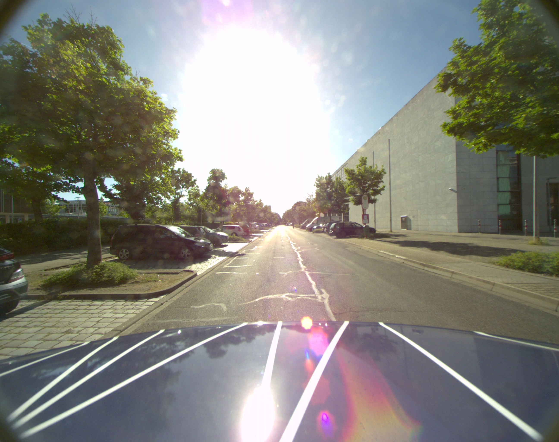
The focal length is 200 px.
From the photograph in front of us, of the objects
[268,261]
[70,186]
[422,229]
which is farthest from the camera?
[422,229]

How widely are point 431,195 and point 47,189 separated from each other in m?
30.0

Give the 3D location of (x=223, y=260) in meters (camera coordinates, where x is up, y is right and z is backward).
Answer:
(-1.74, -2.63, -9.10)

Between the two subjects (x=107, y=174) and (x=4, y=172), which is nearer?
(x=107, y=174)

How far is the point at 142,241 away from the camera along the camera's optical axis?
27.9ft

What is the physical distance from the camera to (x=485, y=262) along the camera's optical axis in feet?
22.2

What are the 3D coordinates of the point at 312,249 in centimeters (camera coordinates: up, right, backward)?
(-160, 190, -1183)

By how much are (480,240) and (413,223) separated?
37.8 ft

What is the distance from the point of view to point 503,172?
5321 centimetres

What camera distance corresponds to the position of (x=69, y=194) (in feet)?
41.6

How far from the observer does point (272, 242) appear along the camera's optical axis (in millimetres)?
16811

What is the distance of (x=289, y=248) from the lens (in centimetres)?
1295

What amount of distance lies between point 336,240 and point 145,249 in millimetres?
13158

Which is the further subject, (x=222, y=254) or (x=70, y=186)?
(x=70, y=186)

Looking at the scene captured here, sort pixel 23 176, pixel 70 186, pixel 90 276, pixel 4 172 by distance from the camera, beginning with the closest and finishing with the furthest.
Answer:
pixel 90 276 → pixel 4 172 → pixel 23 176 → pixel 70 186

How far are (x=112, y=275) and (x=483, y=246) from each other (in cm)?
1570

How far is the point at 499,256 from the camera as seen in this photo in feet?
24.9

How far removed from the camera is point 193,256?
8.55m

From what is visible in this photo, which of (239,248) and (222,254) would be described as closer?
(222,254)

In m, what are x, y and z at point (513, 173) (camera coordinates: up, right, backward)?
(4.47, 20.94, -17.66)

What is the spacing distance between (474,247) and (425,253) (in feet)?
11.9

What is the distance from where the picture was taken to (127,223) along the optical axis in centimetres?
1591

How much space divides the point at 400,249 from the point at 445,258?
9.08 feet
